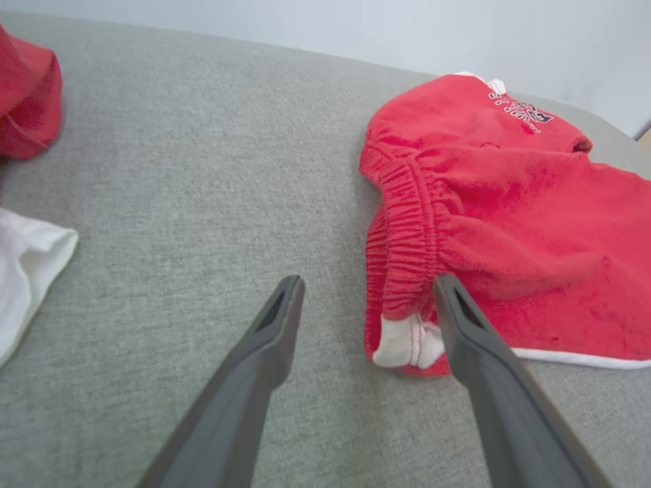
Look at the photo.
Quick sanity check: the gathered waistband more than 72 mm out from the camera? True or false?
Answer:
True
